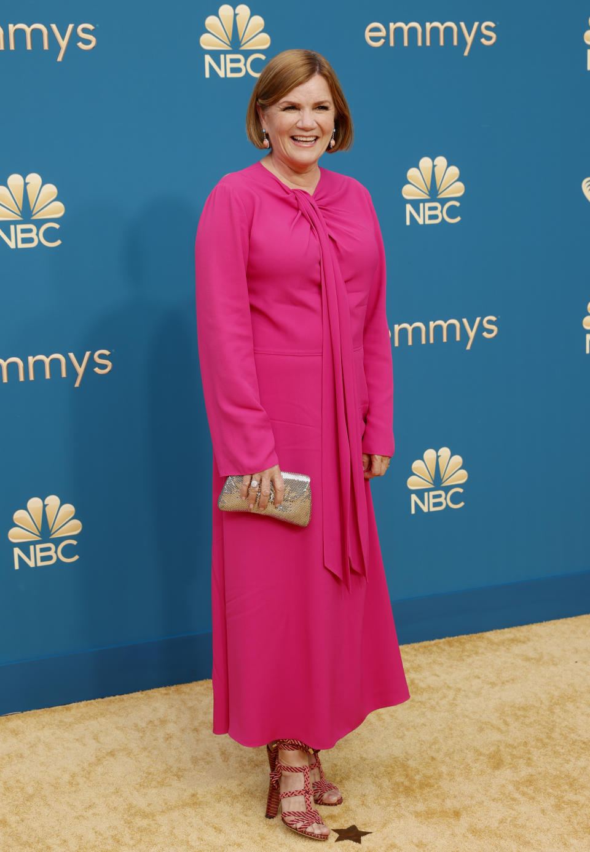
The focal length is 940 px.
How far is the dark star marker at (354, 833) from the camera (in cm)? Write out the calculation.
Edges: (332, 829), (371, 833)
Physical size across the line of sight ≈ 8.4 cm
Apparent size = sqrt((371 - 332)^2 + (833 - 829)^2) = 39 px
Depth = focal length * physical size / apparent size = 940 * 8.4 / 39 = 202.5 cm
